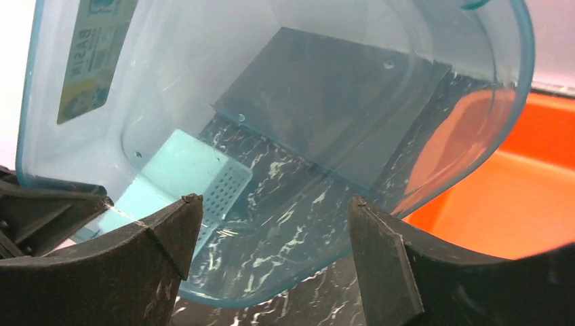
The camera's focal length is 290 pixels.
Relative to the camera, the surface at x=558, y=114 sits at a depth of 394 millimetres.
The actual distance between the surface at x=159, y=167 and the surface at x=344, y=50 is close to 479 millimetres.
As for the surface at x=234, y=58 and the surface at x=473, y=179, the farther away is the surface at x=234, y=58.
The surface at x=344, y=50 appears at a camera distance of 652 millimetres.
